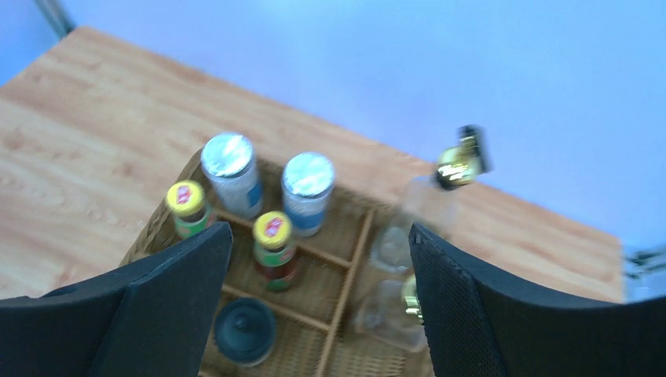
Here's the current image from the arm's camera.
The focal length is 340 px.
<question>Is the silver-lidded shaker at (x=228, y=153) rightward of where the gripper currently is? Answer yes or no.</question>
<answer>No</answer>
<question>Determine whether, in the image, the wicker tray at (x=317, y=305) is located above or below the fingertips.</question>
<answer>Below</answer>
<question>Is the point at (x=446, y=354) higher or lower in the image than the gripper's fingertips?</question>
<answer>Lower</answer>
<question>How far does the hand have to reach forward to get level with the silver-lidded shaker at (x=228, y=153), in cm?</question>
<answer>19.9 centimeters</answer>
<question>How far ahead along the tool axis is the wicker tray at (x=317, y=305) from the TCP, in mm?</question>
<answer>95 millimeters</answer>
